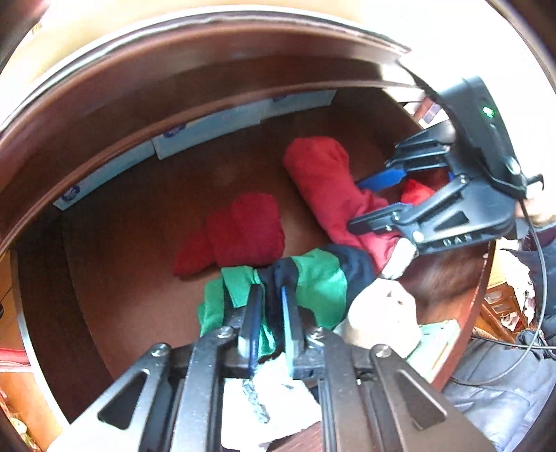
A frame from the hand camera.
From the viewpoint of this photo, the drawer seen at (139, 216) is 17.3 cm away.
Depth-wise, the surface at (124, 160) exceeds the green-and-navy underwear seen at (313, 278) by 4.6 cm.
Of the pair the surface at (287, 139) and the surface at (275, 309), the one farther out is the surface at (287, 139).
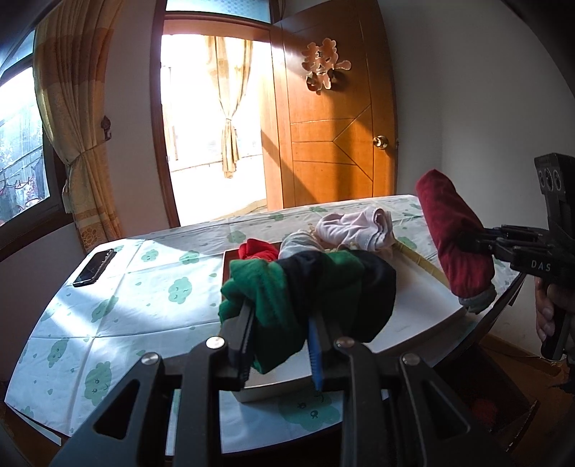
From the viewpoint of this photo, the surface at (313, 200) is 126.5 cm away.
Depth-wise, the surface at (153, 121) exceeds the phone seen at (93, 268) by 41.8 cm.
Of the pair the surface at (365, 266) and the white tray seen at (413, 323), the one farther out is the white tray seen at (413, 323).
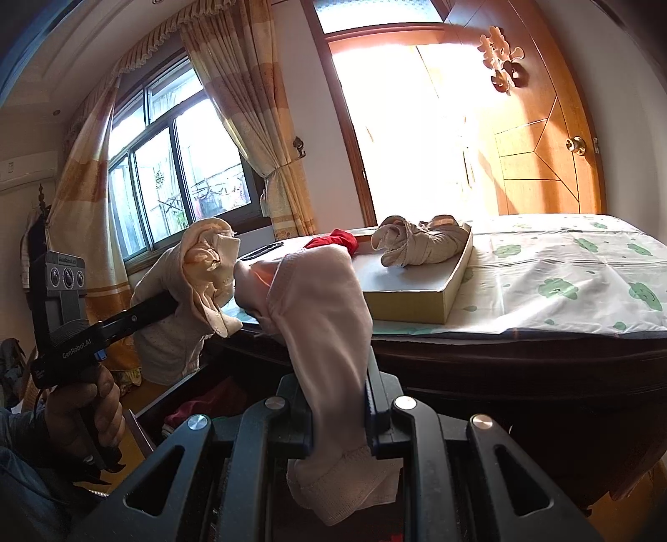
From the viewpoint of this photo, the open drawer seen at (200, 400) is 30.2 cm away.
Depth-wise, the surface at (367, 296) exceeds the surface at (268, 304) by 11.5 cm.
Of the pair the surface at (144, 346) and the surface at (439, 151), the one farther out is the surface at (439, 151).
